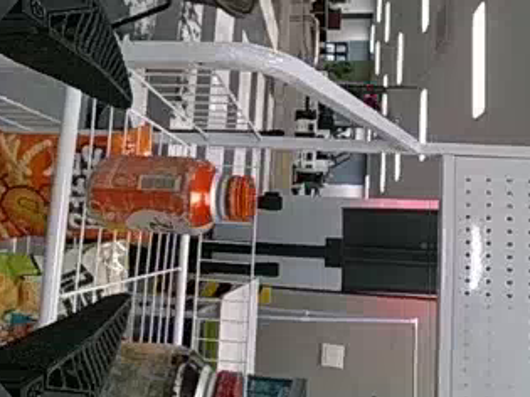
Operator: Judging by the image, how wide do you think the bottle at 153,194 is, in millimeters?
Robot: 60 mm wide.
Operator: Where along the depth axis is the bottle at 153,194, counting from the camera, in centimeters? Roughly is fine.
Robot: About 28 cm.
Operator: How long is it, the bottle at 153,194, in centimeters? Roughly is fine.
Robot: Estimated 13 cm.
